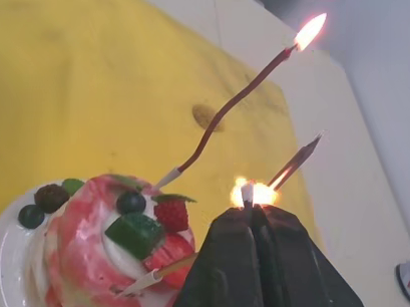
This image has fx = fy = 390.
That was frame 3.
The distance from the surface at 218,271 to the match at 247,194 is 44mm.
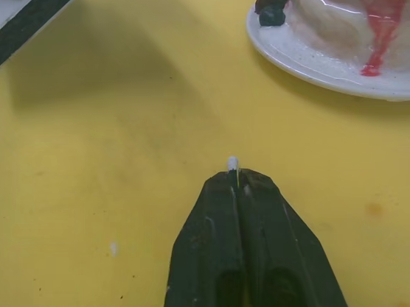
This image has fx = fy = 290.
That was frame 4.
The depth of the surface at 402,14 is 110mm.
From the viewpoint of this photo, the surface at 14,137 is 124mm away.
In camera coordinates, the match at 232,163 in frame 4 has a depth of 110mm.
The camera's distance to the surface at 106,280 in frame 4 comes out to 86mm.
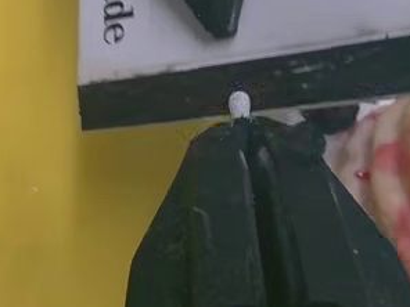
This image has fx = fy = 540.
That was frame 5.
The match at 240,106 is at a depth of 109mm.
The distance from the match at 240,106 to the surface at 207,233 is 45mm.
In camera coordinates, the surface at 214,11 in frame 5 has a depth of 110mm.
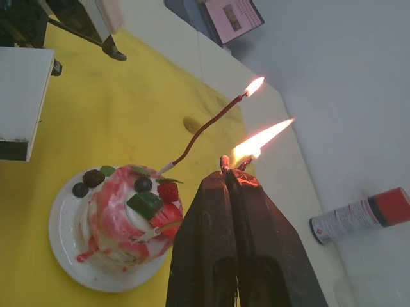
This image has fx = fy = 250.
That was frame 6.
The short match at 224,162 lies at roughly 109mm from the camera.
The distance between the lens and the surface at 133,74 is 399mm.
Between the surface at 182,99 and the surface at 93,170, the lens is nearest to the surface at 93,170.
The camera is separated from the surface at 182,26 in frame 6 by 659mm.
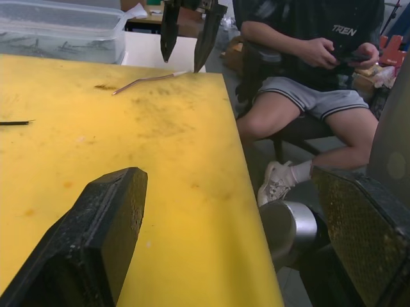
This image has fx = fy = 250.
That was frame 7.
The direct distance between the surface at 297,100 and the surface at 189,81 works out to 689mm.
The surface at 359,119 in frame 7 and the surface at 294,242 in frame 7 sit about 743mm from each other.
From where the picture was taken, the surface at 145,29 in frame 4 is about 179mm away.
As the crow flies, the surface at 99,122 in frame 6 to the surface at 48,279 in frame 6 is 175mm.
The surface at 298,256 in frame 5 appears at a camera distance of 67mm.
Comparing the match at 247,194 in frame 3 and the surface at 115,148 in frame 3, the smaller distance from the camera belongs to the match at 247,194 in frame 3.
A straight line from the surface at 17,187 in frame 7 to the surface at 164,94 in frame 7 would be 184mm long.
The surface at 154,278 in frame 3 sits 174mm from the camera.
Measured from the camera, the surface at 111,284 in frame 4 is 85mm away.
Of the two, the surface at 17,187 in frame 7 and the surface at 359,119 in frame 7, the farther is the surface at 359,119 in frame 7.
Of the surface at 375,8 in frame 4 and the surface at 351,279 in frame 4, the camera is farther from the surface at 375,8 in frame 4.
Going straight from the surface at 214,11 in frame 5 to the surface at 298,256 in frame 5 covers 60mm.
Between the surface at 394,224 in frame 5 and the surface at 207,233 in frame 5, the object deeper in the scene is the surface at 394,224 in frame 5.
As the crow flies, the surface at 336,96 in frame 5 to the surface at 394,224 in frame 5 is 66mm.
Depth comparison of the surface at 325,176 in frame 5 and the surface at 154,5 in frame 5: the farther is the surface at 154,5 in frame 5.
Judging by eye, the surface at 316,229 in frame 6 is 560mm from the camera.
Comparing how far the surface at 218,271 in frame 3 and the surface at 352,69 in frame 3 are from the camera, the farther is the surface at 352,69 in frame 3.
